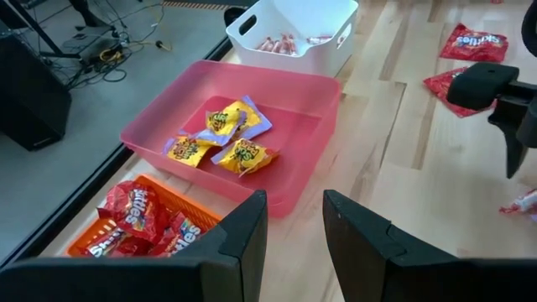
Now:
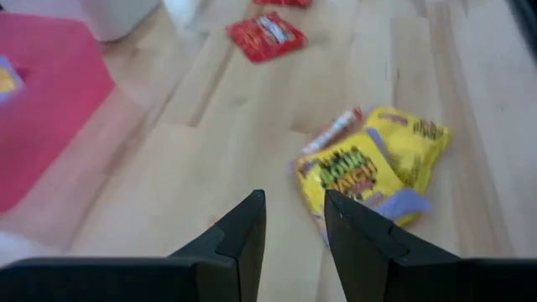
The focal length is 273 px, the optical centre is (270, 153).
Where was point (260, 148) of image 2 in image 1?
[490, 195]
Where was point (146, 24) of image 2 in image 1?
[343, 73]
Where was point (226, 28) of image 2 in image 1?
[424, 81]
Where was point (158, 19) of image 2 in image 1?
[351, 69]
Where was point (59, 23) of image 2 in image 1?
[313, 79]
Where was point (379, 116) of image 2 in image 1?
out of view
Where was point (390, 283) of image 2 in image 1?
on the gripper
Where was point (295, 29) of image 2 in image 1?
hidden
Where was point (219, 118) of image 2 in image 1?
[440, 163]
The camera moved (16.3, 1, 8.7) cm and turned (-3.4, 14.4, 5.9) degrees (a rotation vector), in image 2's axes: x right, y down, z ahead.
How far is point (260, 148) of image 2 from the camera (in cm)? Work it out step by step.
Match in image 1: (490, 195)
Lens distortion: small
With the camera's turn undone = (490, 195) rotated by (3.4, -14.4, -5.9) degrees = (395, 157)
Disparity in x = 395 - 260 = 135 px
Pixels from centre = 395 - 270 = 125 px
Depth = (focal length * move right - pixels from centre * move ahead) / disparity = (273 * 16.3 - 125 * 8.7) / 135 = (4449.9 - 1087.5) / 135 = 3362.4 / 135 = 24.9 cm
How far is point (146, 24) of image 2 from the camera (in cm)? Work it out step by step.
Match in image 1: (343, 73)
Lens distortion: small
With the camera's turn undone = (343, 73) rotated by (3.4, -14.4, -5.9) degrees = (264, 54)
Disparity in x = 264 - 146 = 118 px
Pixels from centre = 264 - 270 = -6 px
Depth = (focal length * move right - pixels from centre * move ahead) / disparity = (273 * 16.3 - (-6) * 8.7) / 118 = (4449.9 - (-52.2)) / 118 = 4502.1 / 118 = 38.2 cm
